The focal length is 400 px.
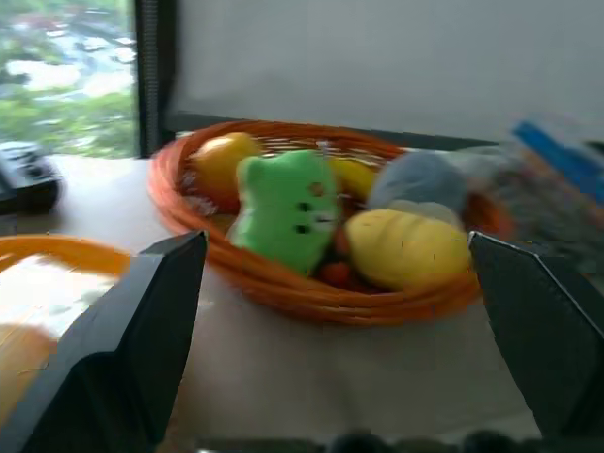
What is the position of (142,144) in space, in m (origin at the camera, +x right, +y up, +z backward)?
(-0.272, 0.141, -0.672)

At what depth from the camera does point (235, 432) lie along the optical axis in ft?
0.600

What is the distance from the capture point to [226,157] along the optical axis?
292 mm

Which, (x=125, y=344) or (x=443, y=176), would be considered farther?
(x=443, y=176)

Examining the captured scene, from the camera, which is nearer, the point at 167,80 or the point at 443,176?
the point at 443,176

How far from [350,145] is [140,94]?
0.431 m

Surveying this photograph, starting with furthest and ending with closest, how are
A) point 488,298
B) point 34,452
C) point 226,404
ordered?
point 226,404
point 488,298
point 34,452

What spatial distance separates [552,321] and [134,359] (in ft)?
0.242

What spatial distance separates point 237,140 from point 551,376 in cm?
26.4

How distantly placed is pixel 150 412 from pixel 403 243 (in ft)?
0.628

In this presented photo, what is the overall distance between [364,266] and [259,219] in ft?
0.235

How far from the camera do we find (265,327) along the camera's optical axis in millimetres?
229

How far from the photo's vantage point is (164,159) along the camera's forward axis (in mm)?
294

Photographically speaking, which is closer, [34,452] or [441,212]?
[34,452]

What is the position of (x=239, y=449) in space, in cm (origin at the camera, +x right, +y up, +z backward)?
(-0.7, -2.5, -4.3)

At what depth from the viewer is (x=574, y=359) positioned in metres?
0.066

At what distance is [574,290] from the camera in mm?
70

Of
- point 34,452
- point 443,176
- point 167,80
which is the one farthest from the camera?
point 167,80

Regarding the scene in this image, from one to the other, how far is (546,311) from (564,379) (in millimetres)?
12

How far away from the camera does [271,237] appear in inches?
9.09

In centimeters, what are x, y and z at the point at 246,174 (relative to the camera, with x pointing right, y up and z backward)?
(-3.3, 3.2, -24.0)

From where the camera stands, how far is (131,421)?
0.069 metres

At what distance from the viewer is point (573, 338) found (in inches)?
2.61
